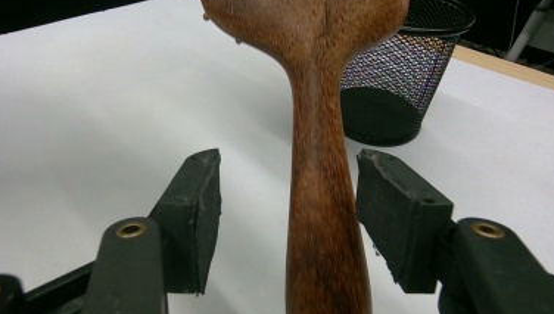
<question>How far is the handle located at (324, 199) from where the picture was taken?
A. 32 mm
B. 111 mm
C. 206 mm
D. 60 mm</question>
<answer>B</answer>
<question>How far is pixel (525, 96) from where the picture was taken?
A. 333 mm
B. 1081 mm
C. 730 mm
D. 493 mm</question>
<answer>A</answer>
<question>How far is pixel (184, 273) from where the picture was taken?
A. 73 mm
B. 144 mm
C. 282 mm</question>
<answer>A</answer>
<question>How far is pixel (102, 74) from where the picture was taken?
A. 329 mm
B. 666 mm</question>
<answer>A</answer>
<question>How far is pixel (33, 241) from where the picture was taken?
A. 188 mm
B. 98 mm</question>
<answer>A</answer>
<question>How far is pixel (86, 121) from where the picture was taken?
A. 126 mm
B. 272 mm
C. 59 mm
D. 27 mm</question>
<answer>B</answer>
